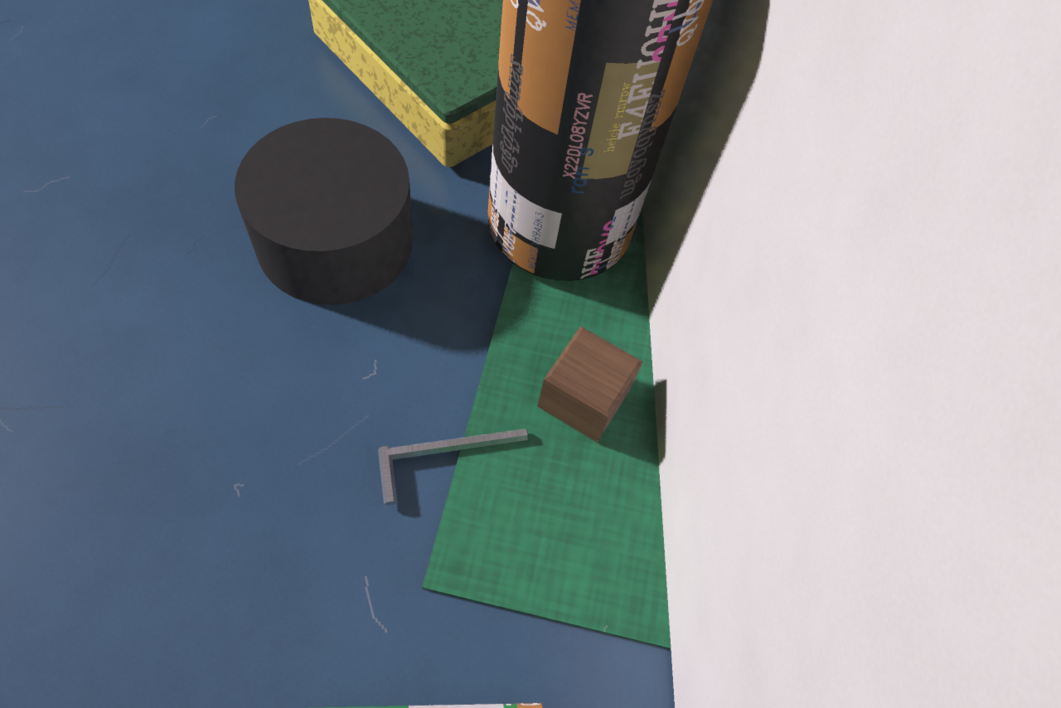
### Estimate how far from the lens the hex key at (435, 448) is. Tell me briefly.
Maybe 0.242 m.

### Estimate depth: the cube at (588, 383). Answer in a sentence.
It's 0.235 m away.

### Along the viewing direction, how far away is the cap at (327, 210)? Tell me briefly.
Roughly 0.248 m.

### Estimate, in the real 3D scene, the distance from the cap at (327, 210) to the hex key at (435, 448). Tell me briefly.
About 0.082 m.

### What's the distance to the surface at (327, 540) from the camera position? Tell me briefly.
Approximately 0.231 m.

